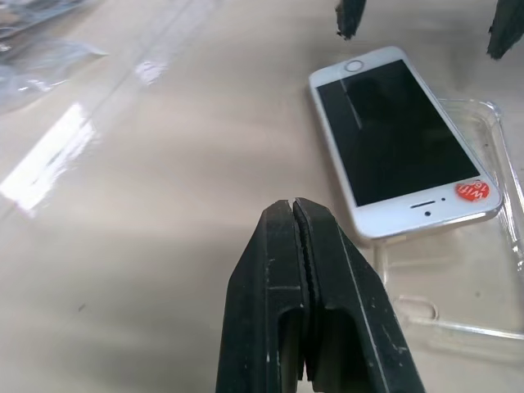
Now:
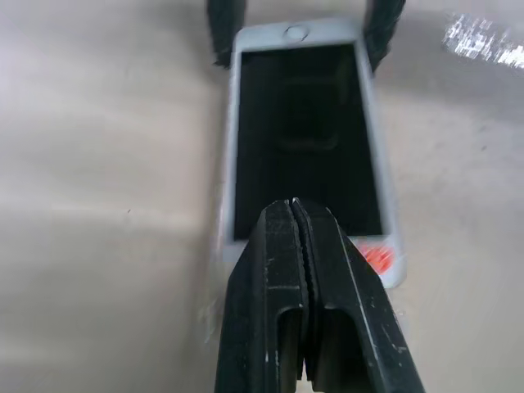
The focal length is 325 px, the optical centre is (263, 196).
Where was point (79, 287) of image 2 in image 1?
hidden
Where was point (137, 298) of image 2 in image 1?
hidden
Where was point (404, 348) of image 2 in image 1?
on the gripper
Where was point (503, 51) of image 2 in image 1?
out of view
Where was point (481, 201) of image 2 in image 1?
out of view
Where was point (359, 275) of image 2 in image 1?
on the gripper
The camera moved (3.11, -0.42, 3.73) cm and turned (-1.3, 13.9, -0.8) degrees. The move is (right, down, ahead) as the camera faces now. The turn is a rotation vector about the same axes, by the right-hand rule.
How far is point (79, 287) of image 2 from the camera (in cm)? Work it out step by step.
In image 1: hidden, so can't triangulate
Estimated depth ~ 11.0 cm
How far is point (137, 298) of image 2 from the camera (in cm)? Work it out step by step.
In image 1: hidden, so can't triangulate
Estimated depth ~ 10.9 cm
